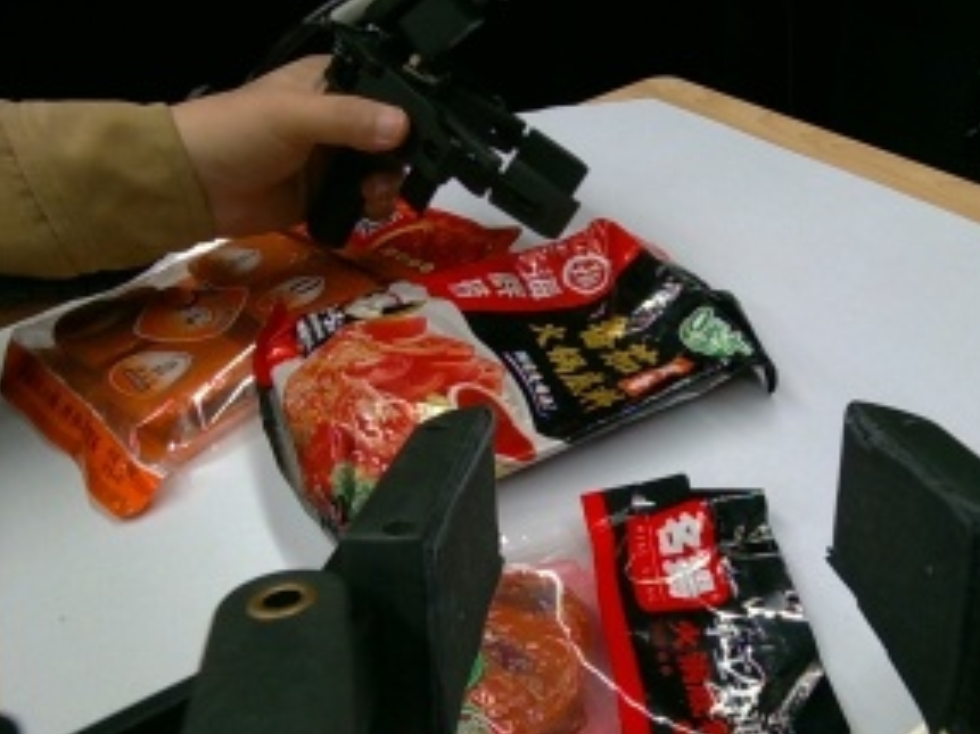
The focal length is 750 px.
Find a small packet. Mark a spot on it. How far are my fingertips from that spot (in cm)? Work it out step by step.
Where the fingertips would meet: at (662, 449), depth ≈ 11.2 cm
Small packet: at (732, 718), depth ≈ 22.3 cm
Ahead = object depth - fingertip depth = 22.3 - 11.2 = 11.1 cm
Right of the fingertips ≈ 3.0 cm
Down from the fingertips ≈ 8.8 cm
Distance = sqrt(ahead^2 + right^2 + down^2) = sqrt(11.1^2 + 3.0^2 + 8.8^2) = 14.5 cm
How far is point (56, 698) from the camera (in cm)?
26.1
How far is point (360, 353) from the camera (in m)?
0.32
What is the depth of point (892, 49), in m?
1.46
